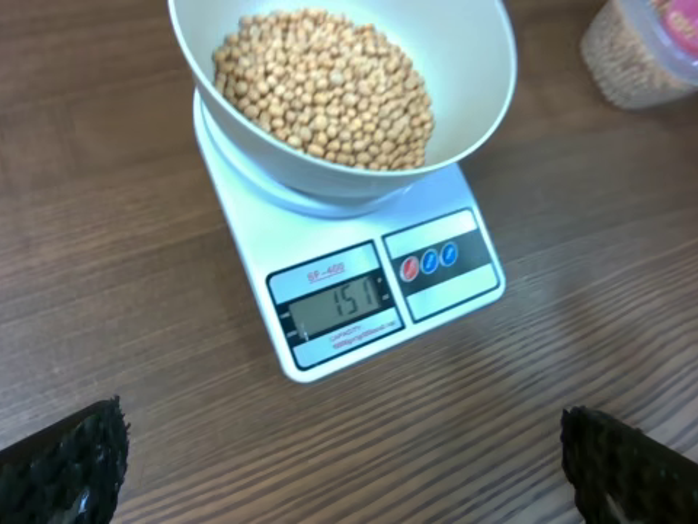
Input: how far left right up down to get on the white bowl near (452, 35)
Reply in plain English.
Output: The offset is 5.7 cm to the right and 7.1 cm up.
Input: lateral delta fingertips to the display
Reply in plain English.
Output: 0.5 cm to the left, roughly.
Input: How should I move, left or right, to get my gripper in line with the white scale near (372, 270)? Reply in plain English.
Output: The white scale? right.
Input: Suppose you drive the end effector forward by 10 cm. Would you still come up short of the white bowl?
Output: yes
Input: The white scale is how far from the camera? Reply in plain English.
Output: 27.5 cm from the camera.
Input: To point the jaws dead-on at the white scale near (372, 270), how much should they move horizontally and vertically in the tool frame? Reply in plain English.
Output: The in-plane displacement from the gripper axis to the white scale near (372, 270) amounts to 1.0 cm to the right and 5.2 cm down.
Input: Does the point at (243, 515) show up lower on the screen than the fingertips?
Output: Yes.
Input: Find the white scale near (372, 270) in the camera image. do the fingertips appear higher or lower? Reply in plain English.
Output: In the camera image, the fingertips appear lower than the white scale near (372, 270).
